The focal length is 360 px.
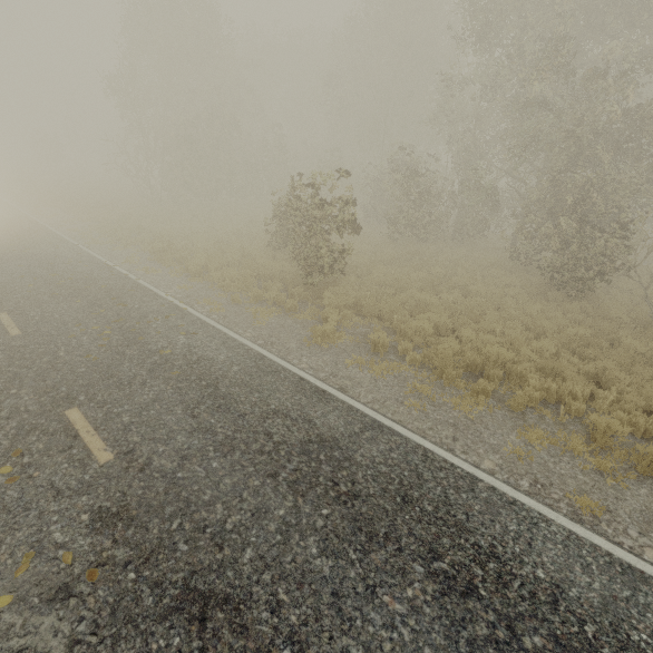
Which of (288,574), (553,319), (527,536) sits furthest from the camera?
(553,319)

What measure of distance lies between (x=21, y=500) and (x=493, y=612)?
5.37 metres

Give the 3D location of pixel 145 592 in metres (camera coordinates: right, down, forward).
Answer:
(-1.76, 2.58, 3.40)

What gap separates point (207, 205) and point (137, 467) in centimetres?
2530

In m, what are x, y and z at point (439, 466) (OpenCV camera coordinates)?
(1.67, 2.07, 5.29)

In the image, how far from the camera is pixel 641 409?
7.12 meters

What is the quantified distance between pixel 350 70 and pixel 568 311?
92.1 ft

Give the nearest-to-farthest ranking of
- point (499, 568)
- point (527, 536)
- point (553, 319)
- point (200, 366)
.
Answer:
point (499, 568) < point (527, 536) < point (200, 366) < point (553, 319)

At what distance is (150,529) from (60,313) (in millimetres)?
7108

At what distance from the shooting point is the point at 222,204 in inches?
1117

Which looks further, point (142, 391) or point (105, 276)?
point (105, 276)

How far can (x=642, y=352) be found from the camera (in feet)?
29.6

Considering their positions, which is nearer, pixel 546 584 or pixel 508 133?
pixel 546 584

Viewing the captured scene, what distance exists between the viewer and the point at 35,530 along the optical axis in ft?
12.7

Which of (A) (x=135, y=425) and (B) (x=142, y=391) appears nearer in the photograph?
(A) (x=135, y=425)

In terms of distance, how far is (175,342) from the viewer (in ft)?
26.0

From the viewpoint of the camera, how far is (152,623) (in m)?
3.19

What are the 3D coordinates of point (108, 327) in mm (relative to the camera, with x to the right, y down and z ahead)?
(-5101, 16, 8247)

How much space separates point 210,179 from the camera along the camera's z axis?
27.1 m

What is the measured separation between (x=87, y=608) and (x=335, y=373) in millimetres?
5297

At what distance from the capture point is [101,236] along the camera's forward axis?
1695cm

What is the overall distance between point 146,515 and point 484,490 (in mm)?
4369

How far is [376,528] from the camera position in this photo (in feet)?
13.9
